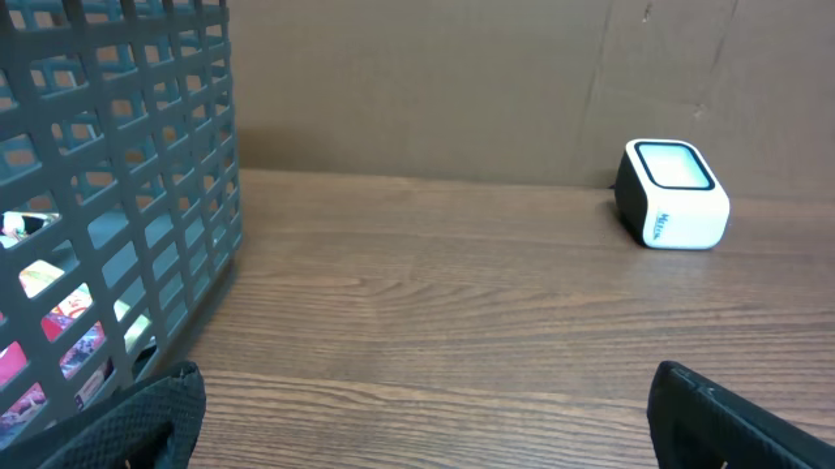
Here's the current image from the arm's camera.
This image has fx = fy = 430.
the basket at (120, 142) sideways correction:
13.6 cm to the left
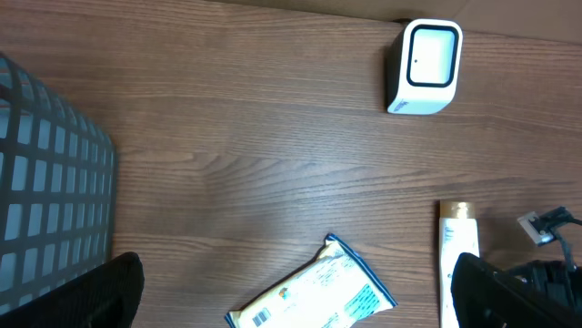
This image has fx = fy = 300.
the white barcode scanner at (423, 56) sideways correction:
18.5 cm to the right
